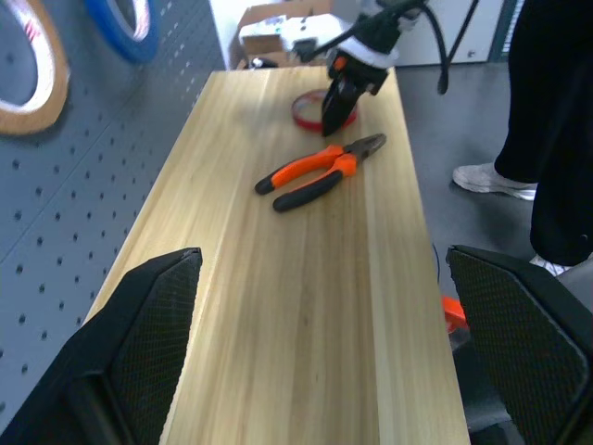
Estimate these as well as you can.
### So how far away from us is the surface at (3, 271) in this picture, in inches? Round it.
Along the camera's viewing axis, the surface at (3, 271) is 9 inches out.

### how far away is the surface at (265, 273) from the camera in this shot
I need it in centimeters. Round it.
In camera coordinates, the surface at (265, 273) has a depth of 33 centimeters.

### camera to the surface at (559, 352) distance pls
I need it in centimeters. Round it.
The distance from the camera to the surface at (559, 352) is 6 centimeters.

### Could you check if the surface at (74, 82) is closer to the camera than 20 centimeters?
No

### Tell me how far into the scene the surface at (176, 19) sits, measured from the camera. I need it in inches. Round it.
In camera coordinates, the surface at (176, 19) has a depth of 19 inches.

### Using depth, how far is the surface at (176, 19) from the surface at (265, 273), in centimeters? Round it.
The estimated distance from the surface at (265, 273) to the surface at (176, 19) is 37 centimeters.

